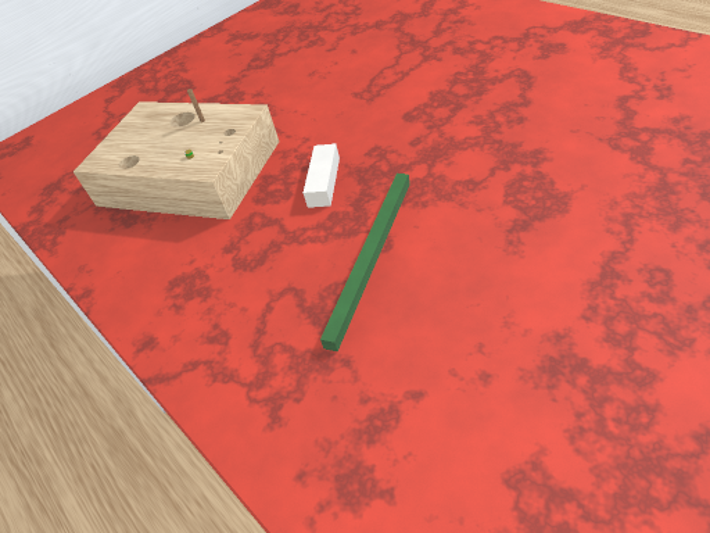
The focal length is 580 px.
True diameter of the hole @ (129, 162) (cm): 2.4
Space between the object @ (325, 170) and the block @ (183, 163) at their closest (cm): 6.5
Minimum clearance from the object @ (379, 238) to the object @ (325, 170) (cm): 6.2
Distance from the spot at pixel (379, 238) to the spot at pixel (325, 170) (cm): 12.1
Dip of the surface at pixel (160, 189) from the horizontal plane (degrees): 90
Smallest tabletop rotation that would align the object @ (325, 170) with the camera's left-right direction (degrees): 84
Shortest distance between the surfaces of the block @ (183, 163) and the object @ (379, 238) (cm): 16.7
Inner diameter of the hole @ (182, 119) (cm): 3.1
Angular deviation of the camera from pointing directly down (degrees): 44
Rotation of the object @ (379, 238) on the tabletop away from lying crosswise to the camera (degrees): 70
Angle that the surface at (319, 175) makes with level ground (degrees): 0
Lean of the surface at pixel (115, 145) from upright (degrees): 90
